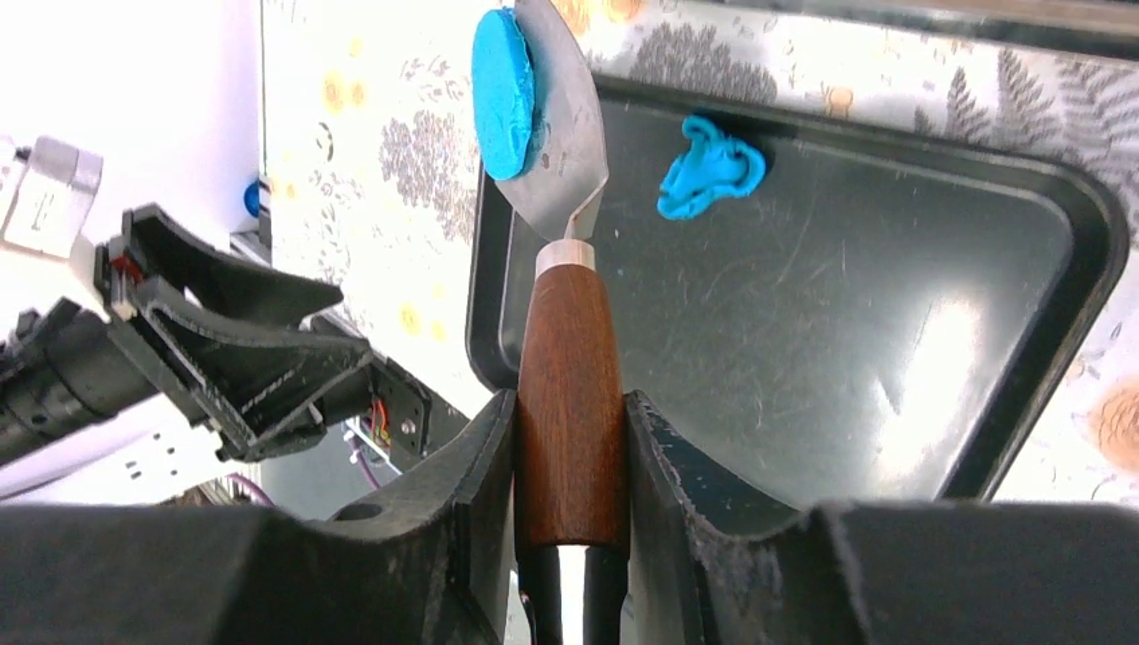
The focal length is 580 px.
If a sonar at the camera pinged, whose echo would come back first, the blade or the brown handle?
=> the brown handle
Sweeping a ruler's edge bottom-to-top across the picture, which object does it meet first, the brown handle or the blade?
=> the brown handle
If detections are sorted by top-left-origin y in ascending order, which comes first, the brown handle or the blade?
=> the blade
